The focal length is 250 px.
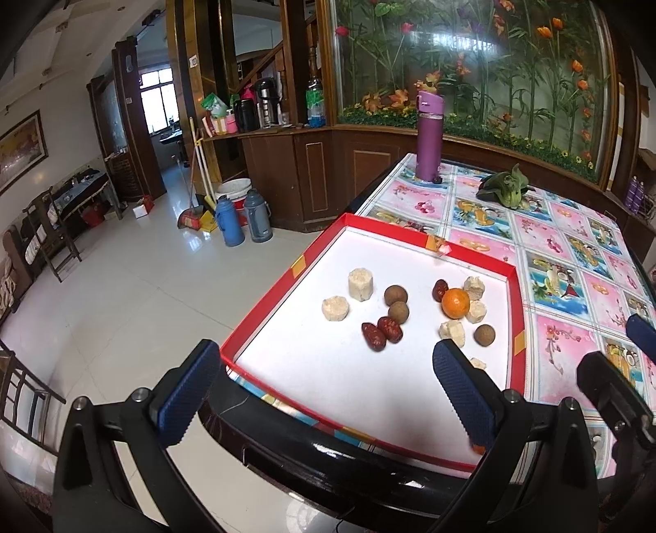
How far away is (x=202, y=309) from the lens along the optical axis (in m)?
1.272

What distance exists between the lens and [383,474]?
139 millimetres

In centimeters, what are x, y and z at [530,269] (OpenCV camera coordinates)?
(31.9, -0.1, 29.6)

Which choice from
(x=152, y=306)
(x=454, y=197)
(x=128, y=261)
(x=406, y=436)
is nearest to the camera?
(x=406, y=436)

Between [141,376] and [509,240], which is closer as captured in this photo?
[509,240]

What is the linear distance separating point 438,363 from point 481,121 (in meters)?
1.480

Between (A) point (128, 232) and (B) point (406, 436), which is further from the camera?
(A) point (128, 232)

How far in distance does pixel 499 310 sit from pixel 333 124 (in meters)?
1.431

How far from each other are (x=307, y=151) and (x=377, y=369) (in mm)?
1442

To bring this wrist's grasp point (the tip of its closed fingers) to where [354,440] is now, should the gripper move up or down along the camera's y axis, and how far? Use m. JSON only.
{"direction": "down", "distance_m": 0.098}

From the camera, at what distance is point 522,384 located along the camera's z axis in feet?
0.502

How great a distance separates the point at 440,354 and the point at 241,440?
0.586 ft

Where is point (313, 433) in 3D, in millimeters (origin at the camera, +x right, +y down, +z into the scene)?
(-10, 130, 170)

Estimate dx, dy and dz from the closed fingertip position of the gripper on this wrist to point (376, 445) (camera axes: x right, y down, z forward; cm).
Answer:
(3.7, 9.3, 1.9)

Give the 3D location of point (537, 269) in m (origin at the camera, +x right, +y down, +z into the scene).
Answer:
(0.336, -0.001, 0.294)

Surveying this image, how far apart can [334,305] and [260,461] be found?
0.540 feet

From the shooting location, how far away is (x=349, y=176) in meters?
1.499

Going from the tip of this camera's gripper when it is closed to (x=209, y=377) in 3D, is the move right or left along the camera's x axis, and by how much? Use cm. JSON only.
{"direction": "left", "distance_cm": 4.8}

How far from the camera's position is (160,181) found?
2755mm

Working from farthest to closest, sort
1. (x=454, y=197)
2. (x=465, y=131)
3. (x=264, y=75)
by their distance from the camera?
(x=264, y=75) → (x=465, y=131) → (x=454, y=197)

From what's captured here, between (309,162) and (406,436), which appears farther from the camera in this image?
(309,162)

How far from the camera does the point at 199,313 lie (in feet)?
4.109

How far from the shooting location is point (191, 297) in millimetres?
1345

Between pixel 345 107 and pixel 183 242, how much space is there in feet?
5.169

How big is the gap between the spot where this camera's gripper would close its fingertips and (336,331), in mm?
112

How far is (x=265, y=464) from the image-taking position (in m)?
0.159

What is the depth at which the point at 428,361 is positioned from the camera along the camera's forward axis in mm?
208
